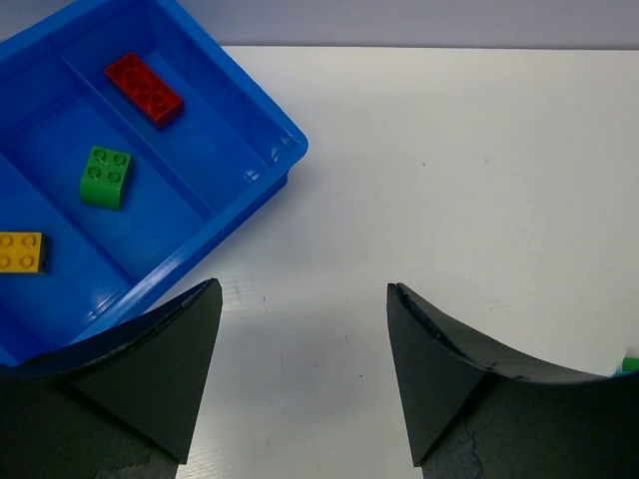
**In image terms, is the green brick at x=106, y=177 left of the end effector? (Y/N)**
Y

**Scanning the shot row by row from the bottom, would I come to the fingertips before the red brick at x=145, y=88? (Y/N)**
Y.

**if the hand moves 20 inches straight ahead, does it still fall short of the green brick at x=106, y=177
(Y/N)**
N

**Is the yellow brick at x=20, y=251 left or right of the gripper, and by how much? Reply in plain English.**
In the left-right direction, the yellow brick at x=20, y=251 is displaced from the claw by 8.9 inches to the left.

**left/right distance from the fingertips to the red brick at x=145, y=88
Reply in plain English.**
To line the gripper up with the red brick at x=145, y=88, it needs to move 6.0 inches to the left.

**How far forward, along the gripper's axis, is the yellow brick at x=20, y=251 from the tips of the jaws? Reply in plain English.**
The forward distance from the fingertips along the gripper's pointing direction to the yellow brick at x=20, y=251 is 3.9 inches.

